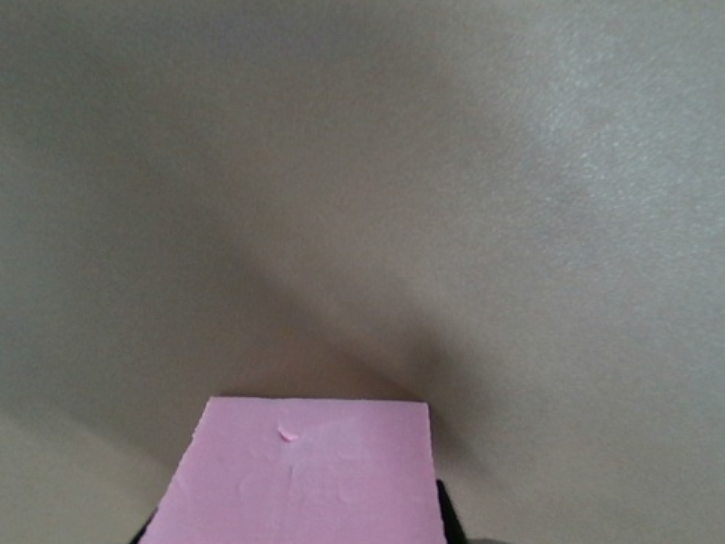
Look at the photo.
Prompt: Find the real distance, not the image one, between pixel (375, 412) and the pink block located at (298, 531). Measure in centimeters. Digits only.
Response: 4.7

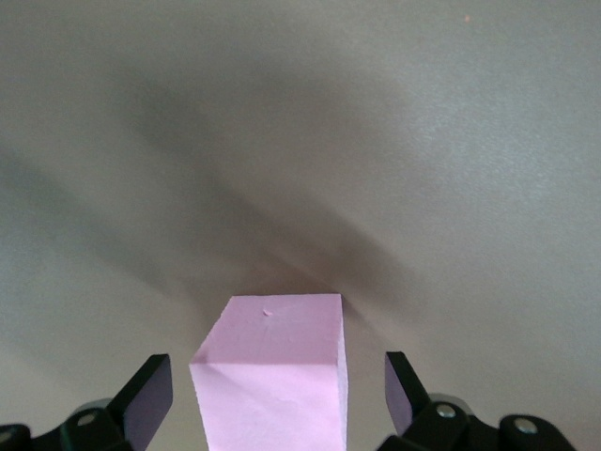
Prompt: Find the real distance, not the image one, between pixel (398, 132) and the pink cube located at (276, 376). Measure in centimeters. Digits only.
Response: 11.9

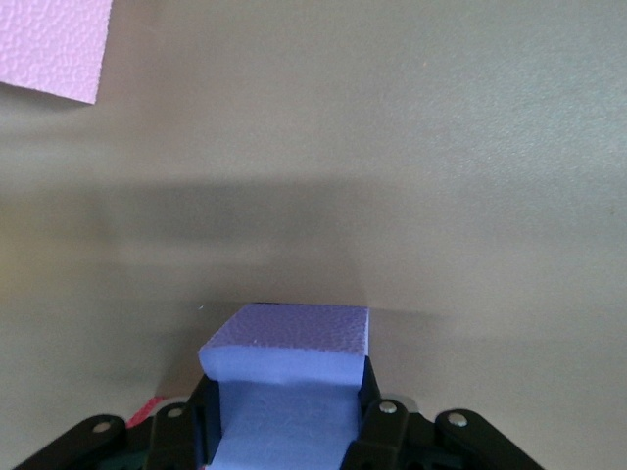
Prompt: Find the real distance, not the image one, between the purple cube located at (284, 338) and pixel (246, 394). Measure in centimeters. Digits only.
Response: 2.3

